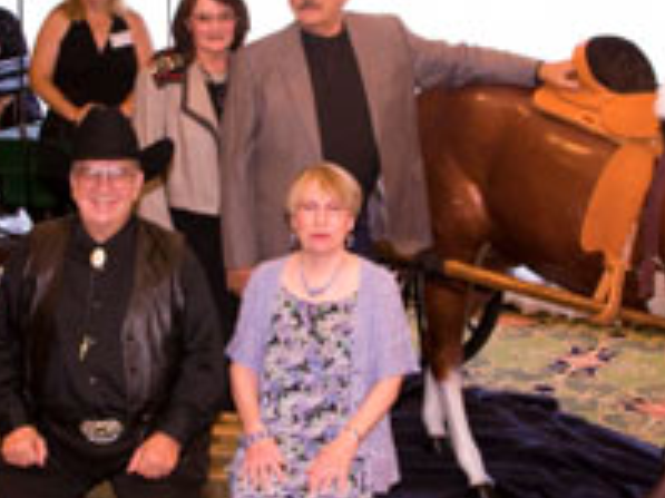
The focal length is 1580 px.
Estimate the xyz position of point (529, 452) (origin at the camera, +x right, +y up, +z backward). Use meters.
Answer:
(0.74, -0.77, -5.95)

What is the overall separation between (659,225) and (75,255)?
1.82 metres

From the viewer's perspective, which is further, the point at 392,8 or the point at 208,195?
the point at 392,8

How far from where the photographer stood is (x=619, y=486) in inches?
223

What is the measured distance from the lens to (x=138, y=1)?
9738 mm

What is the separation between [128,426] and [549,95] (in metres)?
1.99

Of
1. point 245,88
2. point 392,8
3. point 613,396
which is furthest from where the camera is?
point 392,8

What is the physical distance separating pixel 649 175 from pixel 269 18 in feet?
14.9

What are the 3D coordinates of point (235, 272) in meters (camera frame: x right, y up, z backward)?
(-0.29, -0.07, -4.81)

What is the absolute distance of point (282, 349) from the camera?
157 inches

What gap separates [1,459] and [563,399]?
3321 mm

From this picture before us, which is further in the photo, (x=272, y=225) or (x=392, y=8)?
(x=392, y=8)

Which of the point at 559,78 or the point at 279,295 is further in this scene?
the point at 559,78

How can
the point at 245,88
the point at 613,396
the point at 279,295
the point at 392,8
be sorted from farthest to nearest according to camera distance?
the point at 392,8
the point at 613,396
the point at 245,88
the point at 279,295

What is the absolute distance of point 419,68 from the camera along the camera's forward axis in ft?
17.3

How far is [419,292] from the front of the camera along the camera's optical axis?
5.80m

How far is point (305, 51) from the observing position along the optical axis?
193 inches

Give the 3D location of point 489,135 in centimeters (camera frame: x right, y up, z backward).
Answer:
(54, 39, -544)

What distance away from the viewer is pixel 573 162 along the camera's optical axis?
512 cm

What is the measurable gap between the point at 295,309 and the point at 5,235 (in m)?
3.24

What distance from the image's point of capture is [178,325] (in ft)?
13.2

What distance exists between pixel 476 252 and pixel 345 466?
187 centimetres

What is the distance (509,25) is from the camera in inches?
324
